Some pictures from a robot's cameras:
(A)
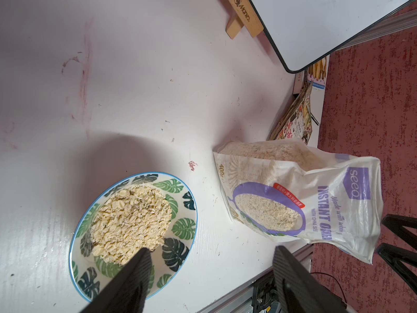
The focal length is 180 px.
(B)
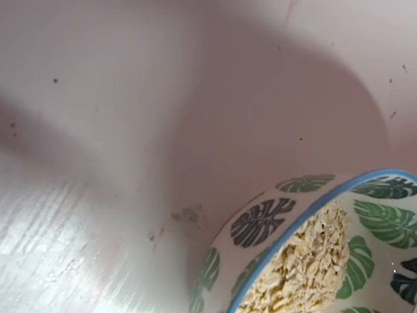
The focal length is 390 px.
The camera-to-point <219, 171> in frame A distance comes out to thirty centimetres.
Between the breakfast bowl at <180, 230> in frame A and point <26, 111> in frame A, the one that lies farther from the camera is the breakfast bowl at <180, 230> in frame A.
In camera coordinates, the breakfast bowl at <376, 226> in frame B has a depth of seventeen centimetres.
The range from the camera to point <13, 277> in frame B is thirteen centimetres.
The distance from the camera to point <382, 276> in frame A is fifty-four centimetres.
